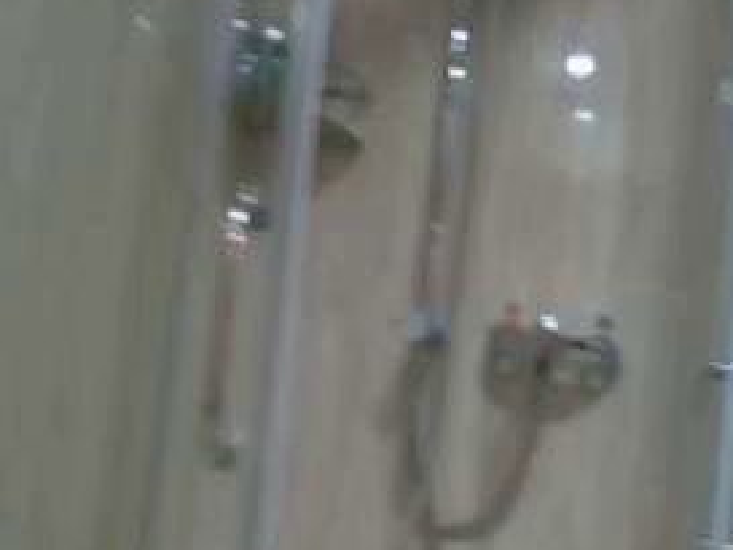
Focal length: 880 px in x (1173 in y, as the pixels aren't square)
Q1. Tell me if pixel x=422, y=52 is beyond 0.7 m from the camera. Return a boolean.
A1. true

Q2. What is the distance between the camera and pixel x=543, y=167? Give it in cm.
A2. That's 138.0 cm.

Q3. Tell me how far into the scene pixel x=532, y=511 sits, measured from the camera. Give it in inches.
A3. 51.4 in from the camera.

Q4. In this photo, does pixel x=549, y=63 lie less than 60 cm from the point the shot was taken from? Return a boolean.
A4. false

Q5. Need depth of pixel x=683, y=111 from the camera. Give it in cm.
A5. 133.4 cm from the camera.

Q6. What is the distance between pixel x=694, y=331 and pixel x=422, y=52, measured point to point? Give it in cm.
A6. The distance is about 54.4 cm.

